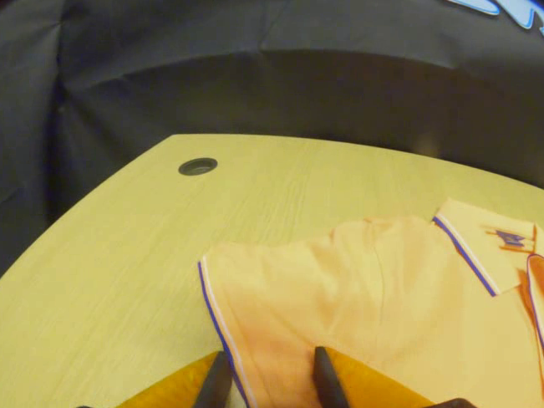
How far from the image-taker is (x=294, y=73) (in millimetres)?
384

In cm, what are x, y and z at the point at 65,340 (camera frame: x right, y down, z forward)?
(-15.4, 10.7, 12.4)

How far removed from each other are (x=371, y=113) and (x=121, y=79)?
51.9 cm

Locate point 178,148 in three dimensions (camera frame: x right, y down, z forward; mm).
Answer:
(-156, -110, 418)

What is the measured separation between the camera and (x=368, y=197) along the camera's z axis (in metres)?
0.276

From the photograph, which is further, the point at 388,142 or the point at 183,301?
the point at 388,142

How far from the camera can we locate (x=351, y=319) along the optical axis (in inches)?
5.81

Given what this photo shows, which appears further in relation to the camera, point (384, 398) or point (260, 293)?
point (260, 293)

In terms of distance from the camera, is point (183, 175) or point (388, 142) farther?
point (388, 142)

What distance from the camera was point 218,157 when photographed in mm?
373

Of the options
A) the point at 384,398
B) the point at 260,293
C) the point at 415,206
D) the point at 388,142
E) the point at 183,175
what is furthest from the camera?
the point at 388,142

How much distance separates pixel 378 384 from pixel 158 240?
213mm

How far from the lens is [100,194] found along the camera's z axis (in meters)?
0.305

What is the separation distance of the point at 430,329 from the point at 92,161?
801mm

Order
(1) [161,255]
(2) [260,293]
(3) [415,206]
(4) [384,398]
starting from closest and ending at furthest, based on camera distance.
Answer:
1. (4) [384,398]
2. (2) [260,293]
3. (1) [161,255]
4. (3) [415,206]

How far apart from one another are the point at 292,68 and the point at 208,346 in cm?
43.2

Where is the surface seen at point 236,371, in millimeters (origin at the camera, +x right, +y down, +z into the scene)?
(-19, 103, 116)

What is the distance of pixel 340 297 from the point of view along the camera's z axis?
0.538 feet

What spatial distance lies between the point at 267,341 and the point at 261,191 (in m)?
0.188

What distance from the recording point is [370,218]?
0.794 ft

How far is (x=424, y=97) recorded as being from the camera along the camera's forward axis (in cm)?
34.6

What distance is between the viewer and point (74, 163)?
61.7cm

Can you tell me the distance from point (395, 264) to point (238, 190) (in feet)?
0.609
